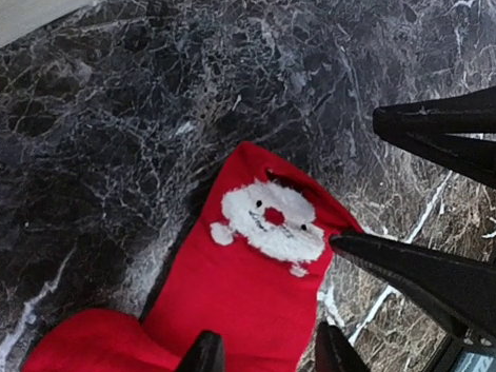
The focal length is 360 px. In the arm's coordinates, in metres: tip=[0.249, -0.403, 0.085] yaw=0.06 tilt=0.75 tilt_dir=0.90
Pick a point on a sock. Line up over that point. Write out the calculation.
Sock: at (245, 275)
Where the gripper would land: (189, 289)
Gap right in the image: about 0.027 m
Gap up in the image: about 0.003 m
Image right, in the arm's axes = (cos(yaw), sin(yaw)) = (cos(0.06), sin(0.06)) = (0.998, 0.060)
Image up, in the arm's axes = (-sin(yaw), cos(yaw)) = (-0.060, 0.998)
Move = gap right * image right + gap up * image up = 0.027 * (0.998, 0.060) + 0.003 * (-0.060, 0.998) = (0.027, 0.005) m
Target = tip + move = (0.249, -0.403) + (0.027, 0.005) = (0.276, -0.398) m
Distance to move = sqrt(0.027^2 + 0.005^2) = 0.027 m
Lined up to begin with (within 0.02 m)? 0.027 >= 0.02, so no
